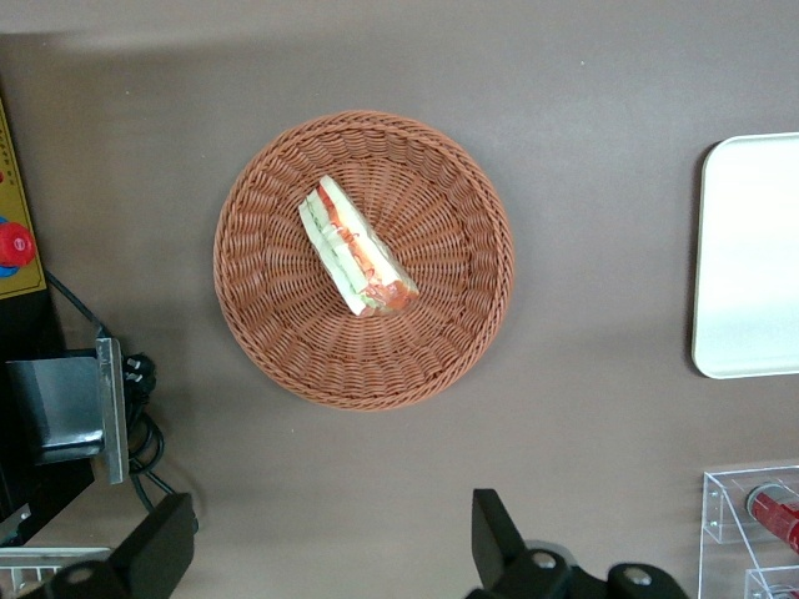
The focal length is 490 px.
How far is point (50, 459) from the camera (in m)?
0.488
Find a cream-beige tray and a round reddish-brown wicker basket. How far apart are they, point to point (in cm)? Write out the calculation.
Cream-beige tray: pixel (749, 251), depth: about 52.6 cm
Round reddish-brown wicker basket: pixel (261, 325), depth: about 50.3 cm
Difference across the image: about 53.2 cm
Depth difference = 52.6 - 50.3 = 2.3 cm
Total distance = sqrt(difference across the image^2 + depth difference^2) = sqrt(53.2^2 + 2.3^2) = 53.2 cm
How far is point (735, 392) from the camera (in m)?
0.561
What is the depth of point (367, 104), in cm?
49.3
